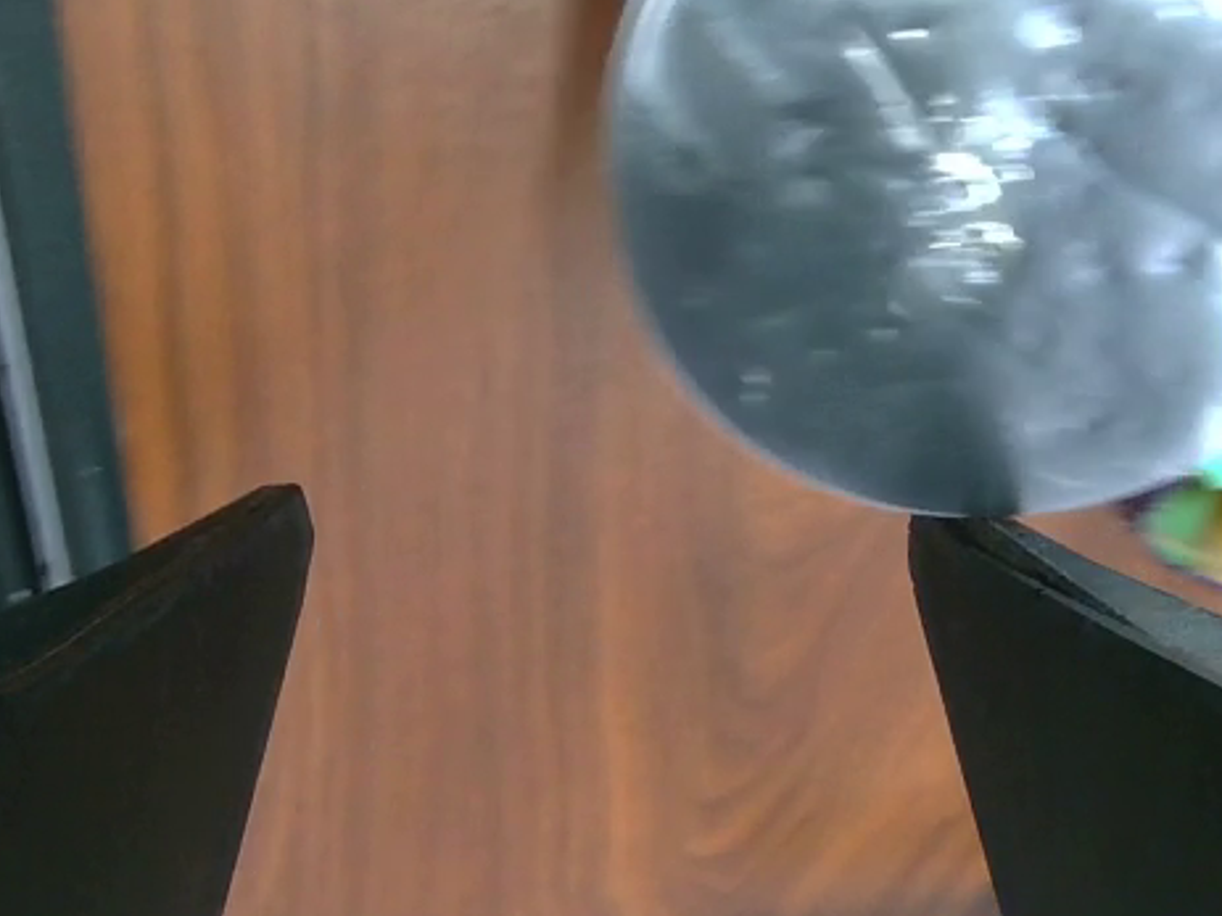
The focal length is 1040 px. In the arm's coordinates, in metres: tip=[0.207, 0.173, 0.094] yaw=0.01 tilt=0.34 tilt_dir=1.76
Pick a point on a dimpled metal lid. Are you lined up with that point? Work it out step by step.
Dimpled metal lid: at (1022, 80)
Spot straight below the gripper: (633, 250)
Gap right in the picture ≈ 0.043 m
Gap up in the picture ≈ 0.066 m
Picture right, in the arm's axes = (cos(yaw), sin(yaw)) = (cos(0.01), sin(0.01)) = (1.000, 0.010)
Picture up, in the arm's axes = (-sin(yaw), cos(yaw)) = (-0.010, 1.000)
Move = gap right × picture right + gap up × picture up = 0.043 × (1.000, 0.010) + 0.066 × (-0.010, 1.000) = (0.042, 0.066) m
Goal = tip + move = (0.207, 0.173) + (0.042, 0.066) = (0.249, 0.239) m
Length of the move = √(0.042² + 0.066²) = 0.078 m
Lined up (within 0.02 m)? 0.078 ≥ 0.02, so no
